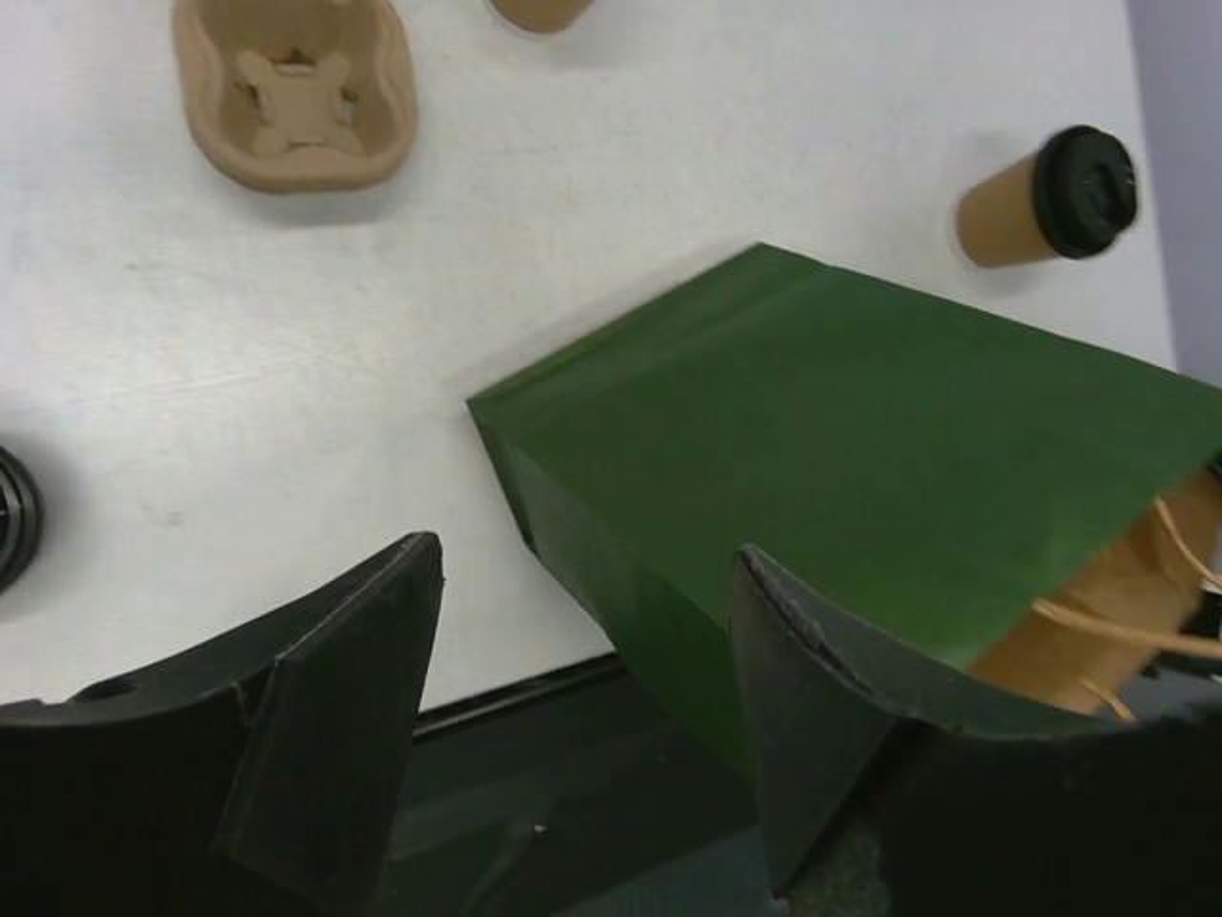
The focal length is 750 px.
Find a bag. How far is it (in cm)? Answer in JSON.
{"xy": [858, 438], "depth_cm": 29.1}
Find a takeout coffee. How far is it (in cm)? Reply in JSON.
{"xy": [1051, 197], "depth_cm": 48.6}
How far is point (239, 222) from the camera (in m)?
0.398
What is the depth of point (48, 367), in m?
0.367
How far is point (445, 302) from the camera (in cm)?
43.9
